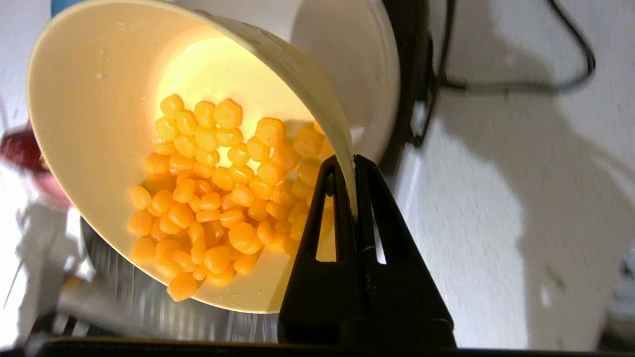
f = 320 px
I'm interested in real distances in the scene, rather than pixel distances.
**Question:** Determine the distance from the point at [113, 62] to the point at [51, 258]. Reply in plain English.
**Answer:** It's about 609 mm.

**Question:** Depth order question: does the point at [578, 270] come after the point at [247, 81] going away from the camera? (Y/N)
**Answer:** Y

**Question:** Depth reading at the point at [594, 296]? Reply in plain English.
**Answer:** About 324 mm from the camera.

